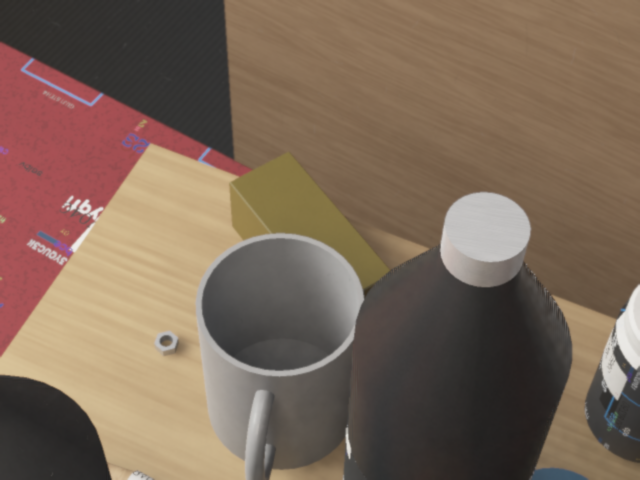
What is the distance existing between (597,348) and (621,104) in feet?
1.09

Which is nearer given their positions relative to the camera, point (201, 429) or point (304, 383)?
point (304, 383)

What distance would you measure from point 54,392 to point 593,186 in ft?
2.46

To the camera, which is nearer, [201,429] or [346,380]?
[346,380]

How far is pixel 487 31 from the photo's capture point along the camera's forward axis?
106.3 centimetres

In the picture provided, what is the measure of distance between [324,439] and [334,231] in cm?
12.9

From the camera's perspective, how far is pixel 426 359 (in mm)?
467

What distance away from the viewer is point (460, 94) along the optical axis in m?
1.14

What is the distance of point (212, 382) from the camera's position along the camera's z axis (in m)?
0.68

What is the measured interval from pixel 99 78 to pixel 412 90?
0.96 metres

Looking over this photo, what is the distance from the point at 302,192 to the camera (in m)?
0.78

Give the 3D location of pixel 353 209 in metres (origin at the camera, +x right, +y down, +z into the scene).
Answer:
(0.037, -0.034, 1.375)

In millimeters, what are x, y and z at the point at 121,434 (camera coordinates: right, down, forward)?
(-116, 114, 732)

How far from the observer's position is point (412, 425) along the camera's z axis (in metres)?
0.48

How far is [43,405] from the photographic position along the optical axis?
45.1 cm

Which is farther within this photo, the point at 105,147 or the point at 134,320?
the point at 105,147

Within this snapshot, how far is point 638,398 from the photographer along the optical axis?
2.194 ft

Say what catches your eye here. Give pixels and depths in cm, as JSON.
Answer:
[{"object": "nut", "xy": [163, 338], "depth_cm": 76.6}, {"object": "bottle", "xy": [458, 357], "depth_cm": 46.2}]
